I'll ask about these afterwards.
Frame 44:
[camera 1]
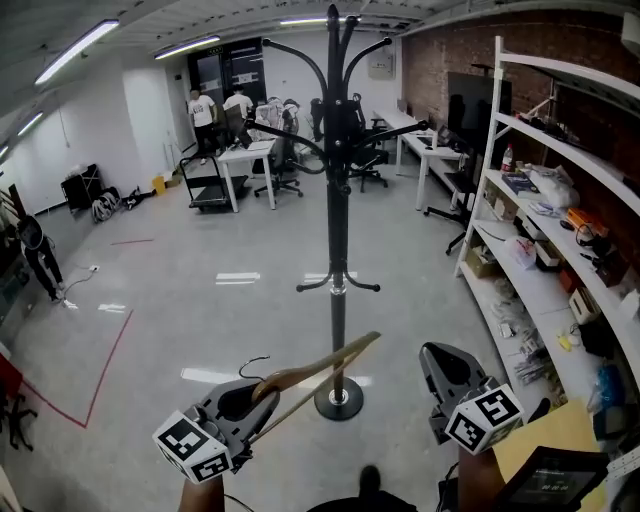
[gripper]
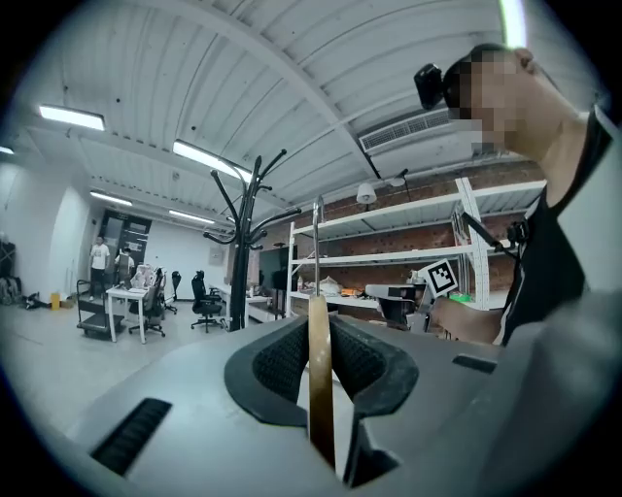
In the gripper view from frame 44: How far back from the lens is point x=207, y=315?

Around 259 centimetres.

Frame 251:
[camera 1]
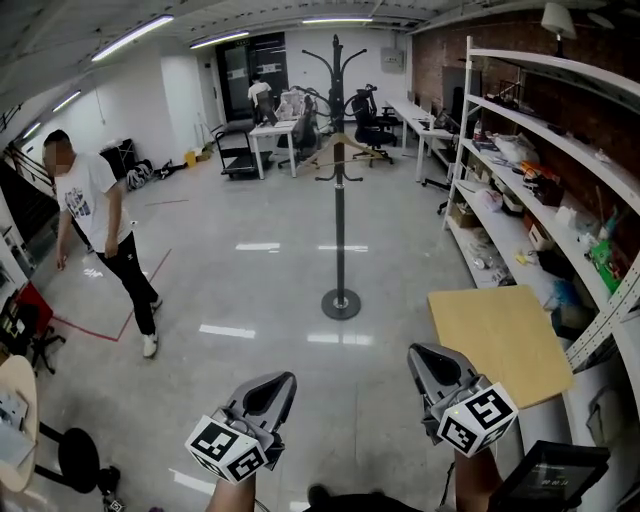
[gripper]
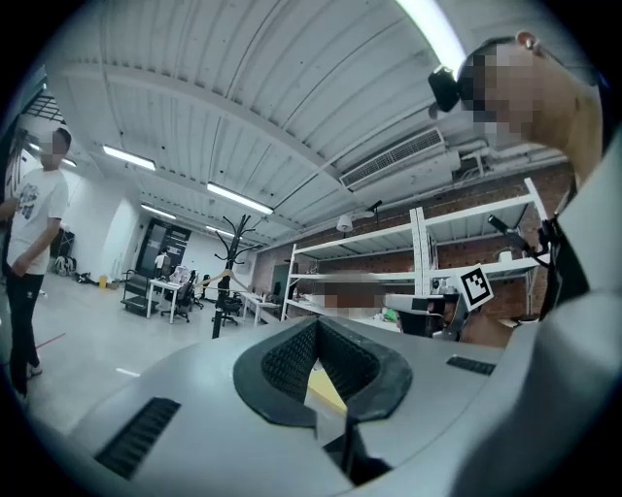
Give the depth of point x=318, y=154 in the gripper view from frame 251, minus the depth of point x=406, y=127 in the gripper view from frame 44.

68 centimetres.

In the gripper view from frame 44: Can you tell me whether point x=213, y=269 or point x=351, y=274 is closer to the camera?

Point x=351, y=274.

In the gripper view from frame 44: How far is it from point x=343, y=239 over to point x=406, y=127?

Around 165 centimetres.

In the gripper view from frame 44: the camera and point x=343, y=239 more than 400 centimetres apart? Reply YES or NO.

NO.

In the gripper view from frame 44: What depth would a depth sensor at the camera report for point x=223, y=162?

Around 147 centimetres.

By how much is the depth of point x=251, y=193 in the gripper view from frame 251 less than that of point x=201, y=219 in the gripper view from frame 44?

47 centimetres.

